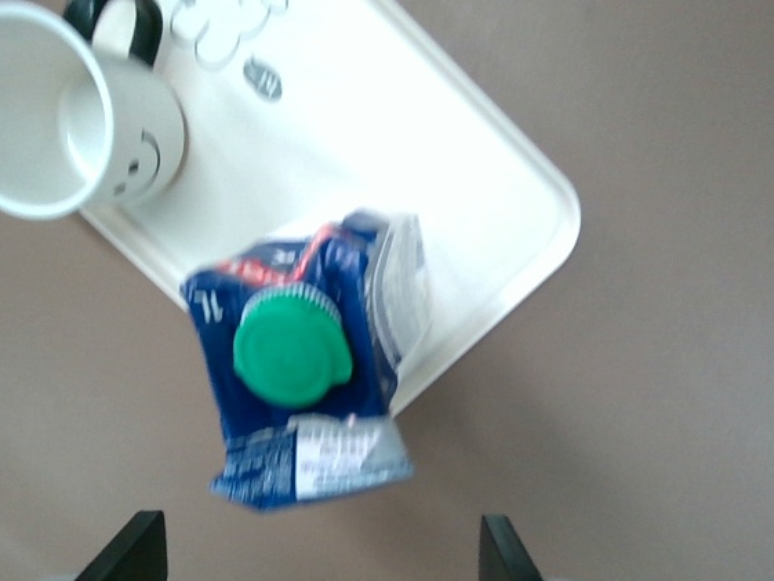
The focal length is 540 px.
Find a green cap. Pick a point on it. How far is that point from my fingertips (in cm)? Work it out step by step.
Where the fingertips would meet: pixel (328, 527), depth ≈ 16.4 cm
Green cap: pixel (291, 344), depth ≈ 15.5 cm
Forward = object depth − fingertip depth = 15.5 − 16.4 = -0.9 cm
Right of the fingertips ≈ -1.0 cm
Down from the fingertips ≈ -5.7 cm
Distance = √(forward² + right² + down²) = √((-0.9)² + (-1.0)² + (-5.7)²) = 5.9 cm
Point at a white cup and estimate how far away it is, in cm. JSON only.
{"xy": [54, 127], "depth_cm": 32.7}
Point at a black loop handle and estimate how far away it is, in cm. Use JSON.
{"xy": [149, 37], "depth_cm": 29.9}
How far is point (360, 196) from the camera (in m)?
0.327
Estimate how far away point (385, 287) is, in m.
0.197
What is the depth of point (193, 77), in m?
0.322
